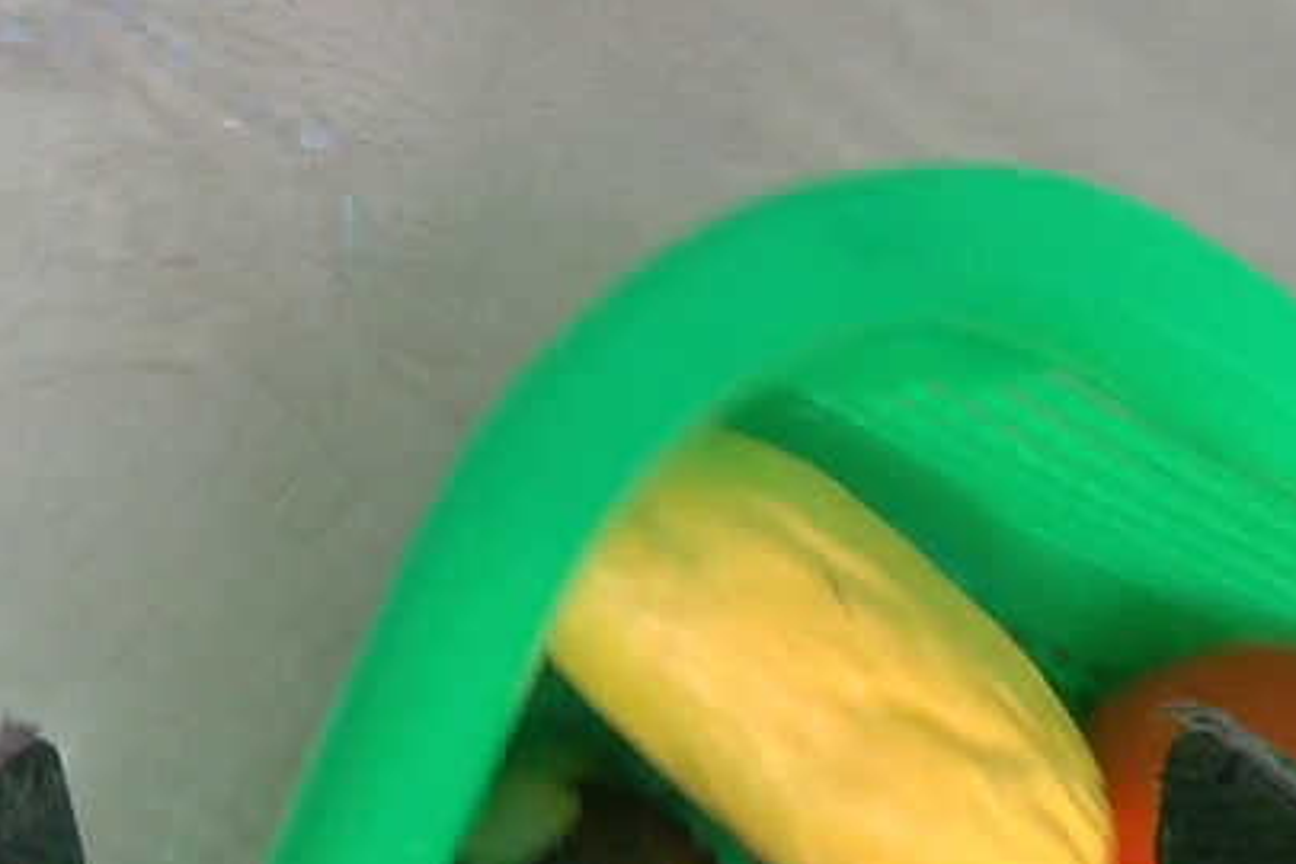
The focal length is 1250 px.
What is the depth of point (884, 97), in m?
0.233
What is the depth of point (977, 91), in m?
0.239
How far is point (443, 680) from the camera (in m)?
0.114
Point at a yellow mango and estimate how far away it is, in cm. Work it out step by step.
Pixel: (833, 696)
Edge pixels: (744, 843), (959, 594)
Span in the image = sqrt((959 - 744)^2 + (843 - 594)^2) = 329 px
Physical span: about 5.0 cm
Distance = focal length * physical span / span in the image = 1250 * 5.0 / 329 = 19.0 cm
